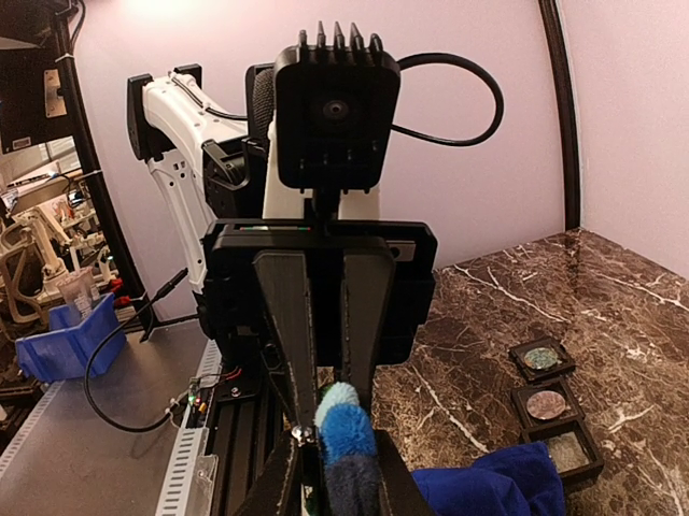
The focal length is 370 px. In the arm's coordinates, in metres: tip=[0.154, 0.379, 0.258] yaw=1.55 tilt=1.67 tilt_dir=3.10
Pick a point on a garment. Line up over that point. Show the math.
Garment: at (512, 481)
Going straight down, the gripper lands at: (336, 445)
Error right in the picture ≈ 0.109 m
Error up in the picture ≈ 0.090 m (measured in the arm's xy plane; from this camera angle, the point appears below the landing spot)
Picture right, in the arm's axes = (cos(yaw), sin(yaw)) = (cos(1.55), sin(1.55)) = (0.021, 1.000)
Picture up, in the arm's axes = (-sin(yaw), cos(yaw)) = (-1.000, 0.021)
Move = error right × picture right + error up × picture up = 0.109 × (0.021, 1.000) + 0.090 × (-1.000, 0.021) = (-0.088, 0.111) m
Target = tip + move = (0.154, 0.379) + (-0.088, 0.111) = (0.066, 0.490) m
Distance to move = √((-0.088)² + 0.111²) = 0.142 m
Already lined up (within 0.02 m)? 0.142 ≥ 0.02, so no
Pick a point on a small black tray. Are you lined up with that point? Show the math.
Small black tray: at (565, 364)
Going straight down, the gripper lands at: (336, 445)
Error right in the picture ≈ 0.246 m
Error up in the picture ≈ 0.243 m
Picture right, in the arm's axes = (cos(yaw), sin(yaw)) = (cos(1.55), sin(1.55)) = (0.021, 1.000)
Picture up, in the arm's axes = (-sin(yaw), cos(yaw)) = (-1.000, 0.021)
Move = error right × picture right + error up × picture up = 0.246 × (0.021, 1.000) + 0.243 × (-1.000, 0.021) = (-0.238, 0.251) m
Target = tip + move = (0.154, 0.379) + (-0.238, 0.251) = (-0.084, 0.630) m
Distance to move = √((-0.238)² + 0.251²) = 0.346 m
Lined up (within 0.02 m)? 0.346 ≥ 0.02, so no
